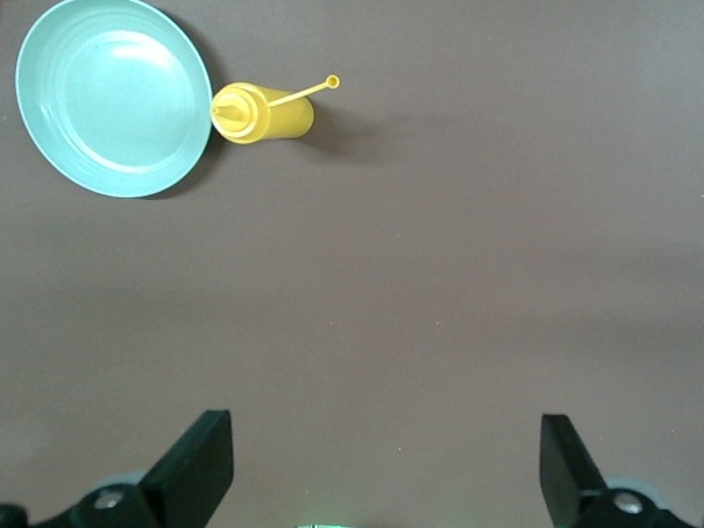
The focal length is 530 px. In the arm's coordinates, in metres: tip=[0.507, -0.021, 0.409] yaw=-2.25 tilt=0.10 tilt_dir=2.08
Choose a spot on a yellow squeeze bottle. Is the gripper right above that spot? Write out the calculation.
Yellow squeeze bottle: at (248, 112)
Going straight down, the gripper lands at: (425, 211)
Offset right in the picture ≈ -0.132 m
Offset up in the picture ≈ 0.103 m
Picture right, in the arm's axes = (cos(yaw), sin(yaw)) = (cos(-2.25), sin(-2.25)) = (-0.628, -0.778)
Picture up, in the arm's axes = (-sin(yaw), cos(yaw)) = (0.778, -0.628)
Move = offset right · picture right + offset up · picture up = -0.132 · (-0.628, -0.778) + 0.103 · (0.778, -0.628) = (0.163, 0.038) m
Target = tip + move = (0.507, -0.021) + (0.163, 0.038) = (0.670, 0.017) m
Distance to move = √(0.163² + 0.038²) = 0.167 m
Lined up (within 0.02 m)? 0.167 ≥ 0.02, so no
